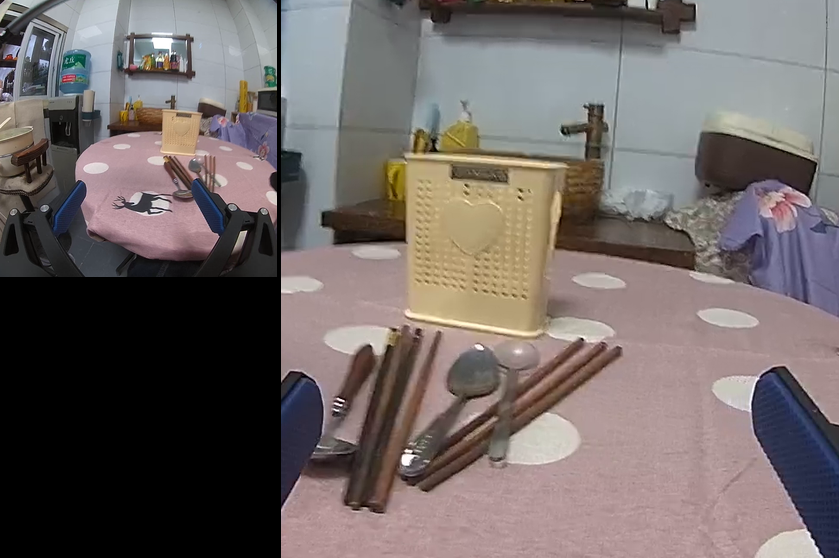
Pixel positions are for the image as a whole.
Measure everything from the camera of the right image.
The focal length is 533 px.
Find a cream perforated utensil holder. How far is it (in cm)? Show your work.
Location: (482, 239)
Opposite edges: (405, 233), (552, 252)
Size in pixels = sqrt((552 - 405)^2 + (252 - 233)^2) = 148 px
Physical size: about 13.7 cm
Distance from the camera = focal length * physical size / size in pixels = 533 * 13.7 / 148 = 49.3 cm
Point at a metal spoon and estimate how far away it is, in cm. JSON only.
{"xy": [472, 371], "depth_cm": 35.6}
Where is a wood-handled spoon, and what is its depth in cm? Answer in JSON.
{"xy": [344, 405], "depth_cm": 30.5}
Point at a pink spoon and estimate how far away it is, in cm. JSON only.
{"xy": [506, 399], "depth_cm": 33.6}
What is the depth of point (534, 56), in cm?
144.6
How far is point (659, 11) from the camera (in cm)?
130.4
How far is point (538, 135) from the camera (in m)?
1.471
